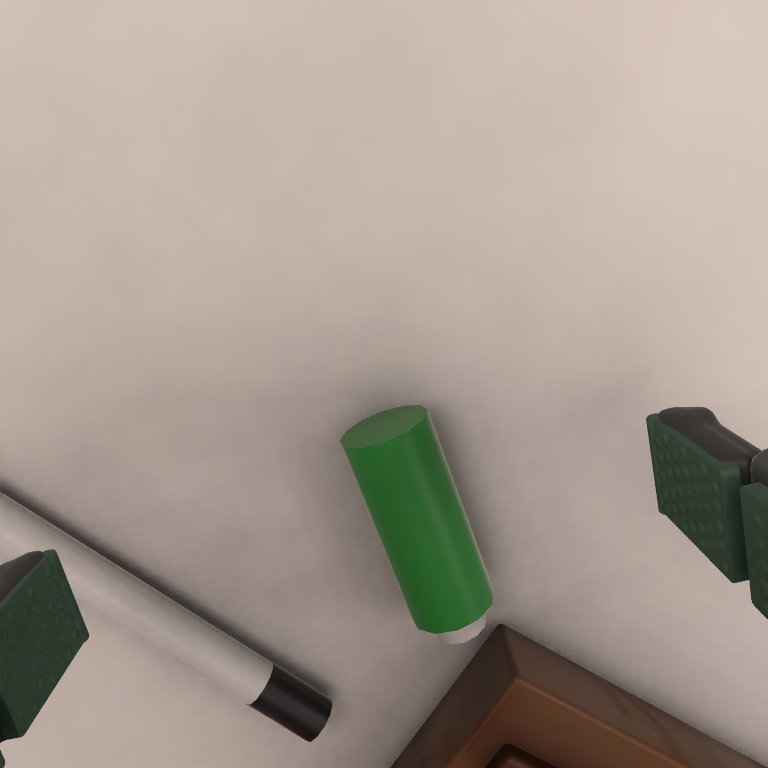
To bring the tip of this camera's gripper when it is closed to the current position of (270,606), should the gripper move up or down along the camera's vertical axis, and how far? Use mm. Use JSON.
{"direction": "down", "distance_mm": 37}

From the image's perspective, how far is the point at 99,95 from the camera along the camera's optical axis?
0.187 m

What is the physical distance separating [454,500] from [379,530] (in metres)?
0.022

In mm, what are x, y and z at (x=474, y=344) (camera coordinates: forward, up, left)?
(207, 11, -26)

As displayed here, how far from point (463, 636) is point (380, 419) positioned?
0.068m

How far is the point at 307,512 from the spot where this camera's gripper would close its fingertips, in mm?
54

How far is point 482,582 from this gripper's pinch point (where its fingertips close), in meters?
0.055

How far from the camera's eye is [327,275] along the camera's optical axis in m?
0.201

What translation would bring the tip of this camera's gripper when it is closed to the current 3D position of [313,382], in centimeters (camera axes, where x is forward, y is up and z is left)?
(4.0, 3.4, 1.4)

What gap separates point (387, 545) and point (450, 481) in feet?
0.082

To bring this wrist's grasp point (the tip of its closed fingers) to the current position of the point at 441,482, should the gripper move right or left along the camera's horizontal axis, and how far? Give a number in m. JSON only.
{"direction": "right", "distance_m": 0.022}

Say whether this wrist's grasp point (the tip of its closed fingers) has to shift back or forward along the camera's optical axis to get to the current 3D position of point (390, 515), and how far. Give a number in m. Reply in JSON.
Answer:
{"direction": "forward", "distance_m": 0.025}

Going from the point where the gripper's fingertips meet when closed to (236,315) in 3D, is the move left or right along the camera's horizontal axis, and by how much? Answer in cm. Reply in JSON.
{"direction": "left", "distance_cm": 3.6}

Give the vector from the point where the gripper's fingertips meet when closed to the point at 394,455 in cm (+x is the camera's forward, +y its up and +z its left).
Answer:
(2.0, 1.5, -0.9)

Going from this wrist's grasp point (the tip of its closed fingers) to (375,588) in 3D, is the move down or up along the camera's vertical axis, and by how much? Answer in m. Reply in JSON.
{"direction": "down", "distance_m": 0.031}

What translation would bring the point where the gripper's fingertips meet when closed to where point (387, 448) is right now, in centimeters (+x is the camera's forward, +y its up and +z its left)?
(1.9, 1.7, -0.7)

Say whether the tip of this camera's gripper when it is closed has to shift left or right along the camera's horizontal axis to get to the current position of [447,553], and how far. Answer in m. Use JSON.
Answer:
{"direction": "right", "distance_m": 0.023}

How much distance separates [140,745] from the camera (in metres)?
0.241

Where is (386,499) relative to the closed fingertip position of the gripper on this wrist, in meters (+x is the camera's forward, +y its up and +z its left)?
(0.024, 0.003, -0.007)

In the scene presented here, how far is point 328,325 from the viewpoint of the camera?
205 millimetres
